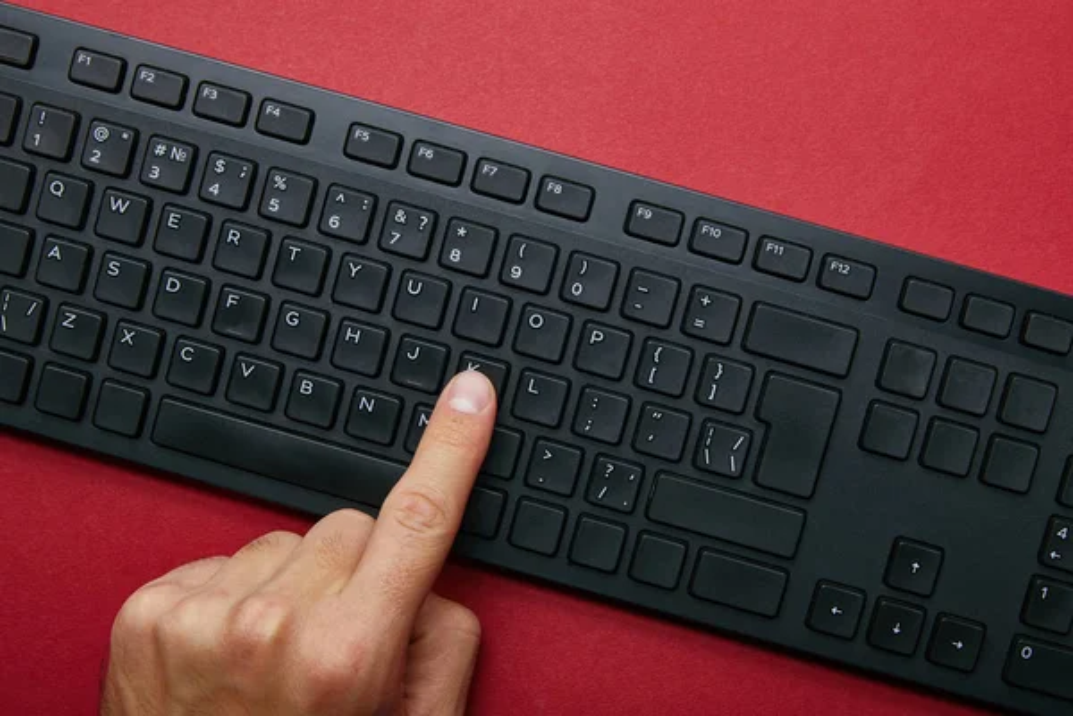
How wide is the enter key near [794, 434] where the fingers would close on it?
approx. 2.2 cm

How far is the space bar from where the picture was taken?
approx. 46.8 cm

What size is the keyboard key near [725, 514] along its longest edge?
approx. 4.7 cm

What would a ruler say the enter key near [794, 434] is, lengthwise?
approx. 3.4 cm

